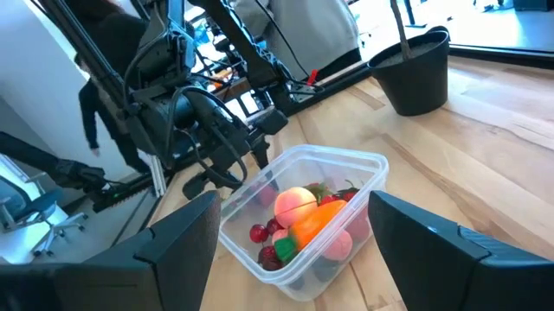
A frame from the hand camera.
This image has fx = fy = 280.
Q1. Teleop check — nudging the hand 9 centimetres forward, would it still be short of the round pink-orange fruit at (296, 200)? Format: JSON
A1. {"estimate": true}

